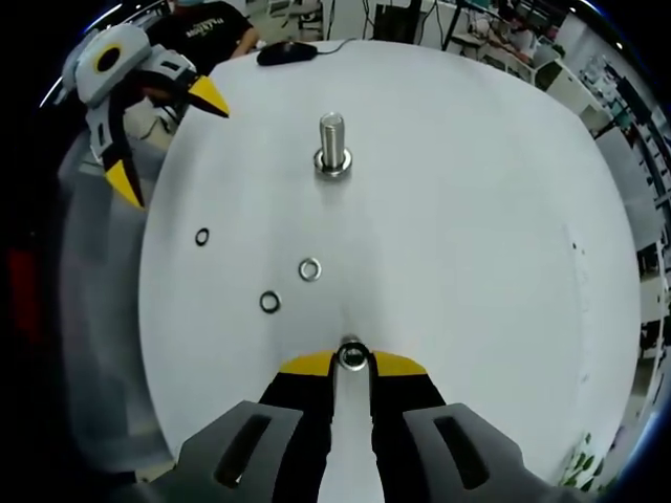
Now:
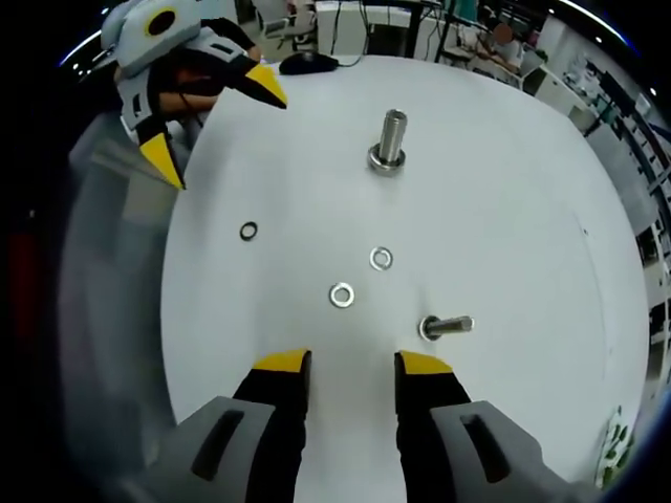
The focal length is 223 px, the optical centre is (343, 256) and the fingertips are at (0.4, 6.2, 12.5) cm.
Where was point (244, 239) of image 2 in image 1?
[198, 244]
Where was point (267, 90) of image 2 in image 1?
[209, 103]
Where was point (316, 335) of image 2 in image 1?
[250, 337]
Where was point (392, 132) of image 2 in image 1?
[331, 138]
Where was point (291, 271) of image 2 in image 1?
[232, 277]
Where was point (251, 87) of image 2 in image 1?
[196, 100]
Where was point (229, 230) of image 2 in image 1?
[188, 235]
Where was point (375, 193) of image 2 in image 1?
[319, 199]
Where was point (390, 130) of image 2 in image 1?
[329, 136]
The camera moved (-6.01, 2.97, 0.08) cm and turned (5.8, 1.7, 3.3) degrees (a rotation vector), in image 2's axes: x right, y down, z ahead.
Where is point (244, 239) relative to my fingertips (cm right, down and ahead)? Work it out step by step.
Match in image 1: (198, 244)
Lens distortion: too large to triangulate
Estimated depth ≈ 18.4 cm
Right of the camera ≈ -8.8 cm
Down from the camera ≈ -1.6 cm
From the fingertips = (right, down, depth) - fingertips = (-8.8, -1.6, 18.4) - (0.4, 6.2, 12.5) = (-9.2, -7.8, 5.9) cm
Between the fingers? no
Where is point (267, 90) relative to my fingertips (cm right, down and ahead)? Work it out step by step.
Match in image 1: (209, 103)
Lens distortion: too large to triangulate
Estimated depth ≈ 13.4 cm
Right of the camera ≈ -6.0 cm
Down from the camera ≈ -13.3 cm
From the fingertips = (right, down, depth) - fingertips = (-6.0, -13.3, 13.4) - (0.4, 6.2, 12.5) = (-6.4, -19.5, 0.9) cm
Between the fingers? no
